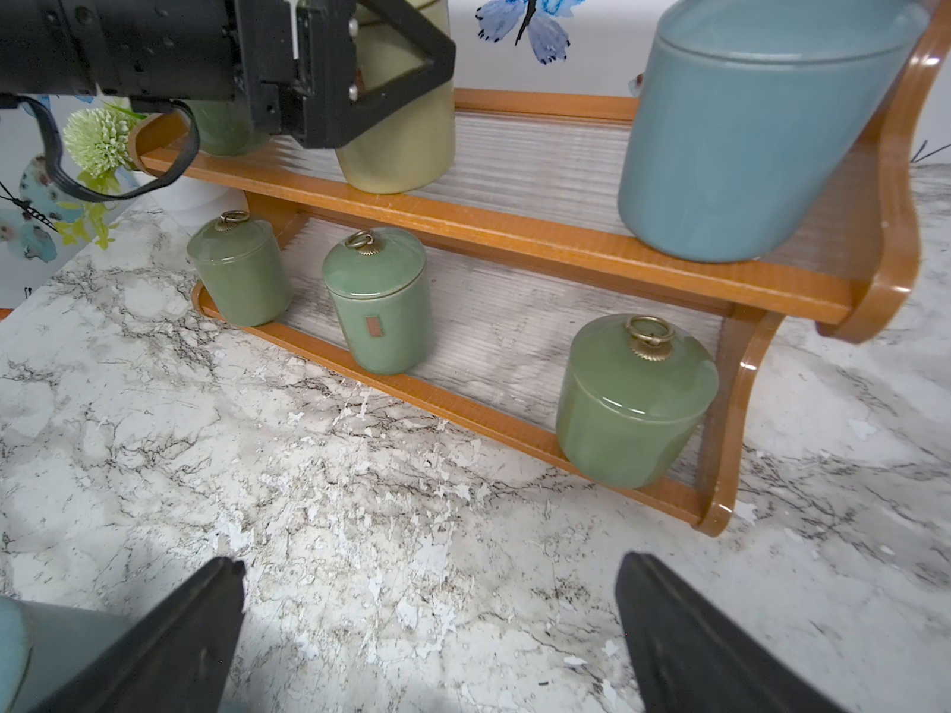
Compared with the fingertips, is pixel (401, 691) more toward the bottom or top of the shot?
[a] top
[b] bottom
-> b
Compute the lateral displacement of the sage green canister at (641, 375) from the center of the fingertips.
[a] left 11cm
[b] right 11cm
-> b
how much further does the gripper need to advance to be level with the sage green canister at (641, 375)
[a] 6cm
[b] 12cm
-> b
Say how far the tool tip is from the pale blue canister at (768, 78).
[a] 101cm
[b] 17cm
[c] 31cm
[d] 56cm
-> b
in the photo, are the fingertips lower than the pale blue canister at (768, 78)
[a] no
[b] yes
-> b
